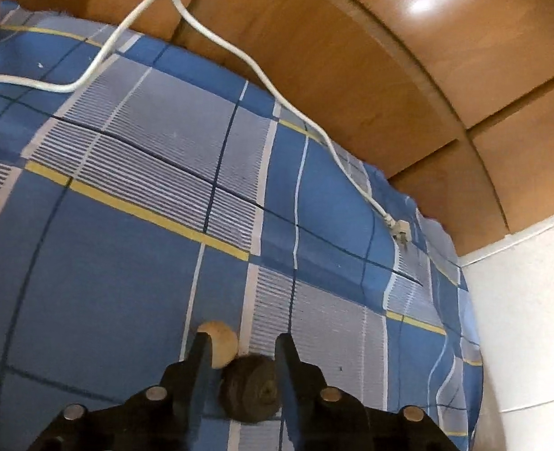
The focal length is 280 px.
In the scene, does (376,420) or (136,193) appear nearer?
(376,420)

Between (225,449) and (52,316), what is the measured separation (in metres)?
0.122

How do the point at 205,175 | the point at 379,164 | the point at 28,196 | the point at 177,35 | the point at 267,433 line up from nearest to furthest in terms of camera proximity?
the point at 28,196
the point at 267,433
the point at 205,175
the point at 177,35
the point at 379,164

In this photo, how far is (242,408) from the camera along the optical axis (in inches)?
4.82

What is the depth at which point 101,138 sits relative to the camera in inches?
6.04

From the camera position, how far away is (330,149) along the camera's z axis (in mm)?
315

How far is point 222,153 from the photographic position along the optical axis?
0.719ft

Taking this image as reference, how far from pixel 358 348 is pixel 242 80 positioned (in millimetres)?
290

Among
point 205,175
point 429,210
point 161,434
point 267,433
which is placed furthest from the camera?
point 429,210

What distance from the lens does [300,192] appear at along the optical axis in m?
0.258

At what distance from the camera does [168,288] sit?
0.477ft

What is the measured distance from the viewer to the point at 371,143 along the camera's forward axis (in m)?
0.381

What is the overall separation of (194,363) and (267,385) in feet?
0.250

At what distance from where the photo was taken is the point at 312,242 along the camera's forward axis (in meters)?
0.240

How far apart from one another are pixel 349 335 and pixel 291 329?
68 millimetres

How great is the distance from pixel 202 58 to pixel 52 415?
32.4 centimetres

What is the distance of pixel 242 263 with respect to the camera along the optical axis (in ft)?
0.611

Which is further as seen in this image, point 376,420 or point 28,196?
point 28,196

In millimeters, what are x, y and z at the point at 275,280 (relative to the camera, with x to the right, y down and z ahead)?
(-1, 39, 198)

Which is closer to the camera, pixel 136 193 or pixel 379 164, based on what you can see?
pixel 136 193

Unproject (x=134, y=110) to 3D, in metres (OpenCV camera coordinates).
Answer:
(-0.105, -0.092, 0.180)

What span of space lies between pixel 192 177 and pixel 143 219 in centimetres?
5.2

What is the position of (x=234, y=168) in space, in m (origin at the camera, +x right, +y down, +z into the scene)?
(-0.033, -0.046, 0.220)
